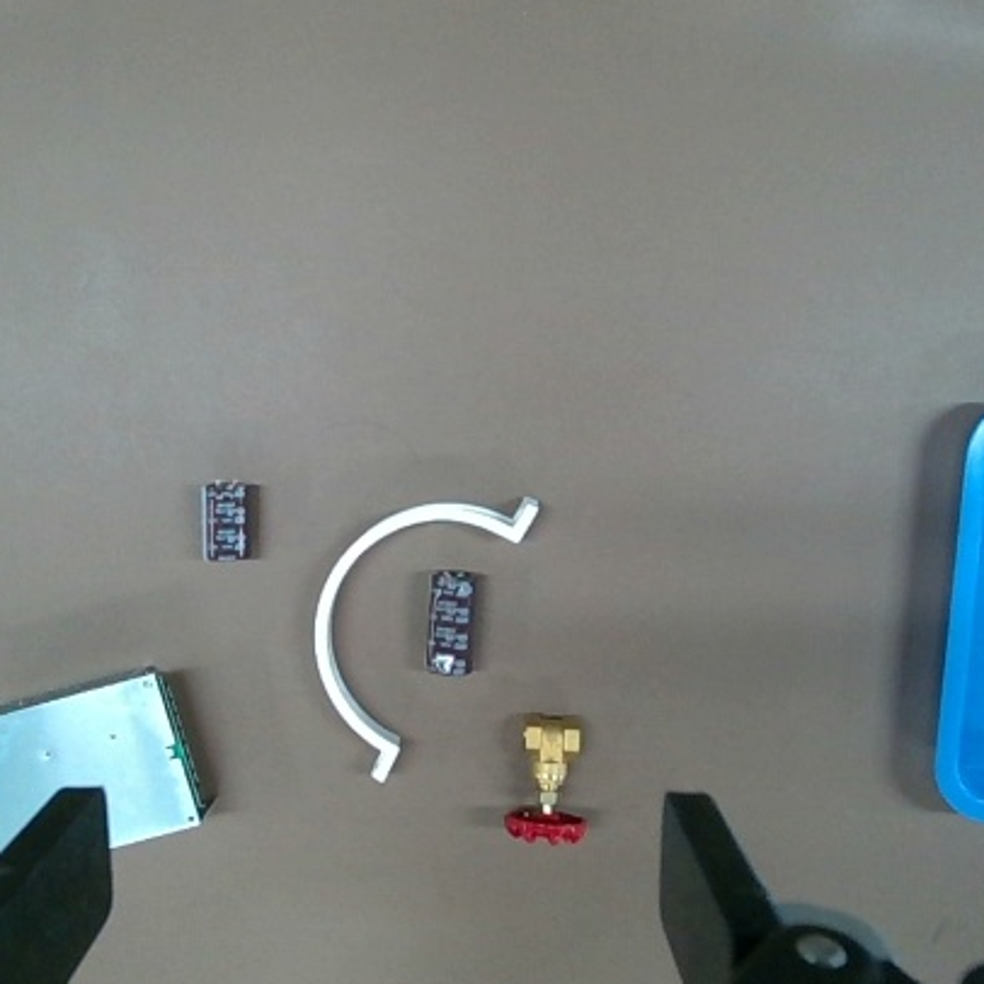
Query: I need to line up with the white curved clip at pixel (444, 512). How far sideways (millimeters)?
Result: About 10 millimeters to the right, I think.
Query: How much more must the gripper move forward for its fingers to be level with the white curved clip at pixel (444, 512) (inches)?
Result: Estimated 16.2 inches.
